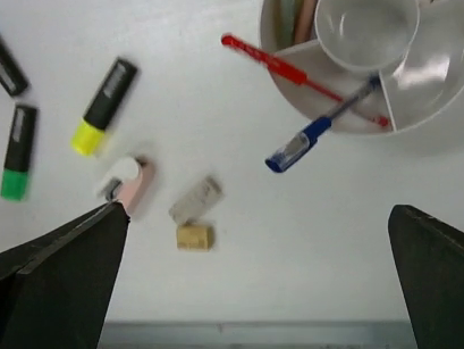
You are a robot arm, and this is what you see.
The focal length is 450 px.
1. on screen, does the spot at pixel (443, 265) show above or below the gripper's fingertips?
below
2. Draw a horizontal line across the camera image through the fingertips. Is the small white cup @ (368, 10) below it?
no
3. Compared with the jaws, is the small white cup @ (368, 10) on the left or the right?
right
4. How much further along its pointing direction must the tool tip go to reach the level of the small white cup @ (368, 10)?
about 9.0 inches
